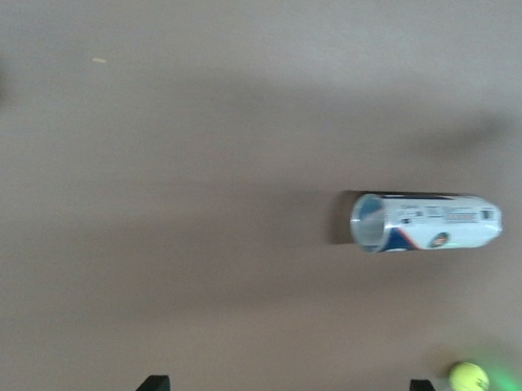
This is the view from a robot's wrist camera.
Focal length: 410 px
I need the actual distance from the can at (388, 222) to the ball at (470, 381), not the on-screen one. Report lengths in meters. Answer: ~0.451 m
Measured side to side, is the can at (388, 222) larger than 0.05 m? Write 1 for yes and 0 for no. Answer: 1
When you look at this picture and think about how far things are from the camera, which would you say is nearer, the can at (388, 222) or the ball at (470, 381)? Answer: The can
